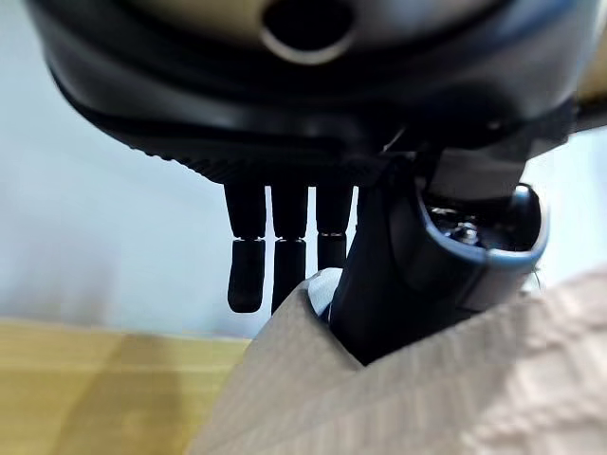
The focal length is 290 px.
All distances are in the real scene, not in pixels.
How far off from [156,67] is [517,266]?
0.225ft

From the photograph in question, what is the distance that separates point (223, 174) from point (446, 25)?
2.63 inches

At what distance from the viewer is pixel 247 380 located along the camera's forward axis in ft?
0.25

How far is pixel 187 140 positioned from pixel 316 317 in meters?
0.06

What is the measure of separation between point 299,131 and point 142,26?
1.08 inches

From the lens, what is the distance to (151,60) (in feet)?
0.15

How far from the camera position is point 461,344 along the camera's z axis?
0.04 meters

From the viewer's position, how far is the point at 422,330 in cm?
6.1

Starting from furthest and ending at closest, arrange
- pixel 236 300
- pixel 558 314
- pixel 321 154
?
pixel 236 300 > pixel 321 154 > pixel 558 314

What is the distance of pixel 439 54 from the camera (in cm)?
4.1

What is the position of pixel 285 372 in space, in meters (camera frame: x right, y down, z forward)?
(-0.007, 0.031, 0.068)

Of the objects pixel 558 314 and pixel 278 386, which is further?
pixel 278 386

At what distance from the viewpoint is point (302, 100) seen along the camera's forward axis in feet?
0.16

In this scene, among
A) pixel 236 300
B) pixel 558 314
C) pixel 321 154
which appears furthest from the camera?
pixel 236 300

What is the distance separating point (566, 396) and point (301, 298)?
69 mm

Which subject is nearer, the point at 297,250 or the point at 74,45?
the point at 74,45

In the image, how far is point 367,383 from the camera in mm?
51

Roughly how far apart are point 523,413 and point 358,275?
3.7 centimetres

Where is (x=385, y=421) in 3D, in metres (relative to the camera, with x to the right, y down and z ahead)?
(0.011, 0.029, 0.045)

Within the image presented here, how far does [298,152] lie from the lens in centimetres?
6.0

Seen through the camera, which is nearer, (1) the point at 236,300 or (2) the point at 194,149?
(2) the point at 194,149

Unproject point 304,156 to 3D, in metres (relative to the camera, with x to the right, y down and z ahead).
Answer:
(-0.002, -0.017, 0.061)

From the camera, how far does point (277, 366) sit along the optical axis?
0.235 ft
